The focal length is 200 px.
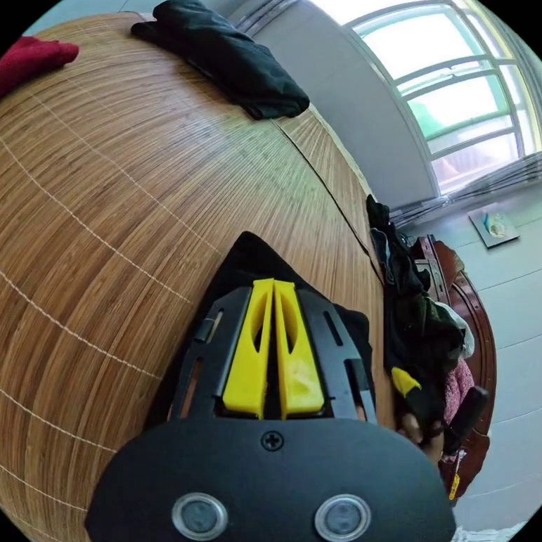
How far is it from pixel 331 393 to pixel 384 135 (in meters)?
2.31

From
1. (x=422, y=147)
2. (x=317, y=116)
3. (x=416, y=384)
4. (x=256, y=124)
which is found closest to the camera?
(x=256, y=124)

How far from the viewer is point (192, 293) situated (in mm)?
175

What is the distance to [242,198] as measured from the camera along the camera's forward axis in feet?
0.86

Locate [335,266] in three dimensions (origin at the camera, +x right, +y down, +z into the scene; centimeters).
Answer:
(13.8, -1.2, 41.0)

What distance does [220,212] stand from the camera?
0.750 ft

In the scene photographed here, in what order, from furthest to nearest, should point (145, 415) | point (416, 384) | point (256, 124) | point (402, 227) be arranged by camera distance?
point (402, 227) → point (416, 384) → point (256, 124) → point (145, 415)

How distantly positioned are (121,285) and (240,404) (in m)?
0.14

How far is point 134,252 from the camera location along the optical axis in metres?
0.15

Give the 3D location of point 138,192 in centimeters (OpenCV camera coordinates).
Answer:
(-12.7, -7.7, 15.9)

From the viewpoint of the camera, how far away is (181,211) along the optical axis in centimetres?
19.0

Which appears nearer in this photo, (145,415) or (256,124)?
(145,415)

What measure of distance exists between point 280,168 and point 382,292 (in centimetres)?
56.7

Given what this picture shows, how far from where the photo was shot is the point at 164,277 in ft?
0.53

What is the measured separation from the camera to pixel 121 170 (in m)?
0.15

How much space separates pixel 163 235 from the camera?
0.556 ft

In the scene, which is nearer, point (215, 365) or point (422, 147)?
point (215, 365)

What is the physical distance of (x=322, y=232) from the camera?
1.345 ft

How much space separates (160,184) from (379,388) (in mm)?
658

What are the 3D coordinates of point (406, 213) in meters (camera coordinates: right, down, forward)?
(1.606, -0.714, 1.992)

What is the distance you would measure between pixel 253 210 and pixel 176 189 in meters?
0.11

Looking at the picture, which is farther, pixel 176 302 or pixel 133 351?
pixel 176 302

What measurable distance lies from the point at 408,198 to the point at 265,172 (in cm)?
239.9
